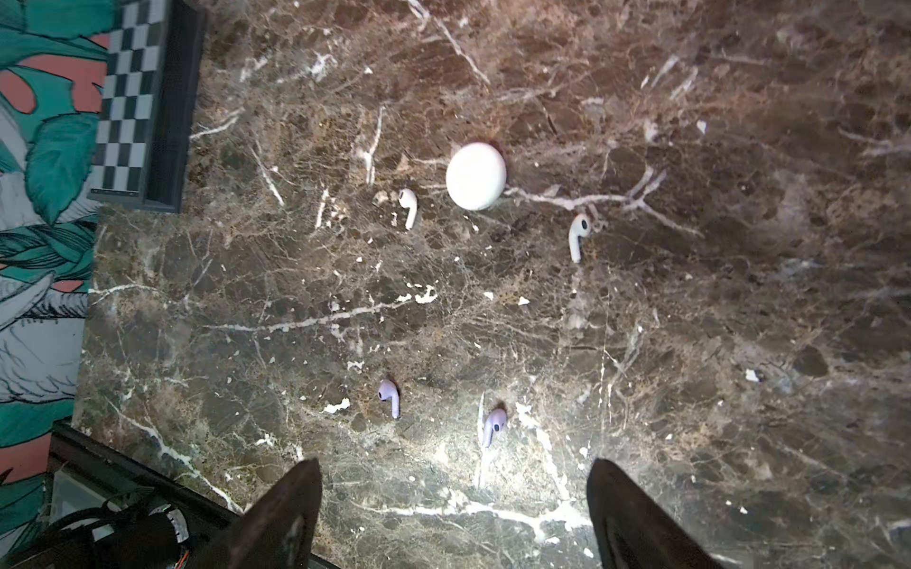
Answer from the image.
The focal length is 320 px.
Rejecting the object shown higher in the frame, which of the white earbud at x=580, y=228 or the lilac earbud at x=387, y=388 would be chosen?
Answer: The lilac earbud.
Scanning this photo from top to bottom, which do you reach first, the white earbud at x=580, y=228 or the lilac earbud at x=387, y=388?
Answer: The white earbud.
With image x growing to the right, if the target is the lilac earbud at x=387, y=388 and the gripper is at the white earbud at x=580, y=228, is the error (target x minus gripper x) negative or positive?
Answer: Negative.
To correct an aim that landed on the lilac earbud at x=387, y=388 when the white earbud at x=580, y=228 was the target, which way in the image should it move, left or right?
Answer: Right.
